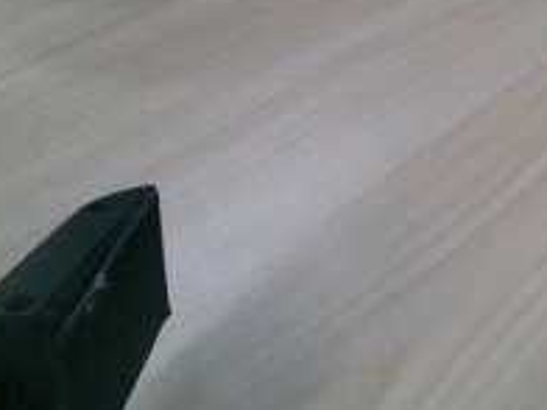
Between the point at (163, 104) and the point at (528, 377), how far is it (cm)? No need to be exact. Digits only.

12

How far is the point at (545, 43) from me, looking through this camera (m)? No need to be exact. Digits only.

0.20

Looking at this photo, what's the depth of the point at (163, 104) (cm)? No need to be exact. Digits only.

17

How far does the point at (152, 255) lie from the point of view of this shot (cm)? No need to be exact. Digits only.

10

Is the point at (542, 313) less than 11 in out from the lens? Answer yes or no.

yes

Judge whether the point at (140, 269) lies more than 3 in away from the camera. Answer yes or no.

yes

